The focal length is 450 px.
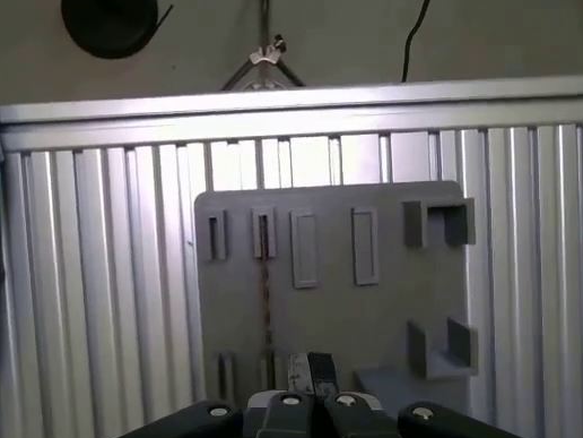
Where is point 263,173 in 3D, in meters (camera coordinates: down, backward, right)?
(-0.035, -0.348, -0.022)

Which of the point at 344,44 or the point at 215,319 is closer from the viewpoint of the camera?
the point at 215,319

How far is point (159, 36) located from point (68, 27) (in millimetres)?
223

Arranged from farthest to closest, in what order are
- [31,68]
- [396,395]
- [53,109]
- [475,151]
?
[31,68], [475,151], [53,109], [396,395]

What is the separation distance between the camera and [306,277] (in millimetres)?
338

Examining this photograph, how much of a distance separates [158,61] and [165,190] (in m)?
0.915

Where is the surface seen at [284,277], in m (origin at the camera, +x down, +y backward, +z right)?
(0.045, -0.342, -0.006)

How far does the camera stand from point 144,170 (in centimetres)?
34.1

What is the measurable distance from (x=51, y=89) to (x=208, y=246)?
1.048 meters

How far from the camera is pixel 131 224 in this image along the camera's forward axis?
0.341 m

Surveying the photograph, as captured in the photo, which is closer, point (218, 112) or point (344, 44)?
point (218, 112)

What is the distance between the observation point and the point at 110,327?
1.116 feet

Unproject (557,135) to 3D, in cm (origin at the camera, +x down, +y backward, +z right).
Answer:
(-6.7, -36.7, 21.3)

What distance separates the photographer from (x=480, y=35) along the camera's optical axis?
46.46 inches

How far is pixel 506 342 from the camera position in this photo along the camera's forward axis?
365 mm

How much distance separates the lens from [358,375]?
33.8 cm

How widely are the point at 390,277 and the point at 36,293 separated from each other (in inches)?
10.88

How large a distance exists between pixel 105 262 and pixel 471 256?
0.948 ft

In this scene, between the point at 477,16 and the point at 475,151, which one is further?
the point at 477,16

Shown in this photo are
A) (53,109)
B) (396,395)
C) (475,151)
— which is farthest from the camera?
(475,151)

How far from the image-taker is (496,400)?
1.197 ft

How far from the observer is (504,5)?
118.3cm

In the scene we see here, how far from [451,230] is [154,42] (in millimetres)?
1031
